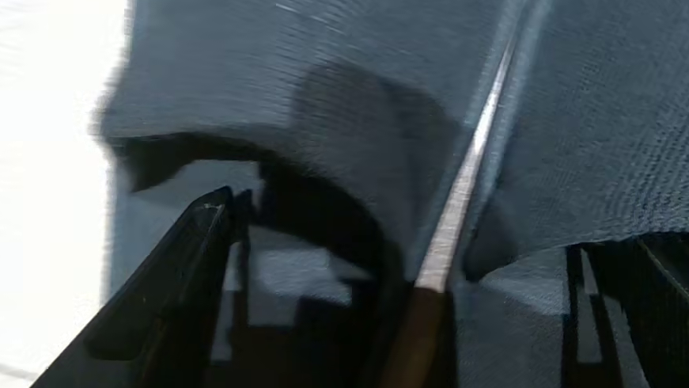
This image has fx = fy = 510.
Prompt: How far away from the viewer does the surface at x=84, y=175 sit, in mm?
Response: approximately 153 mm

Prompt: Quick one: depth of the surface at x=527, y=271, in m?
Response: approximately 0.09 m

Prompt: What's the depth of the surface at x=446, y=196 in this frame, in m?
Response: approximately 0.10 m

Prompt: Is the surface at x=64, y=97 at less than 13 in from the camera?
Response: yep

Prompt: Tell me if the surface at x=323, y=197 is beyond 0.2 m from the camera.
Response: nope

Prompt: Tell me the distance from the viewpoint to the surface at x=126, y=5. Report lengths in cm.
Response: approximately 15 cm

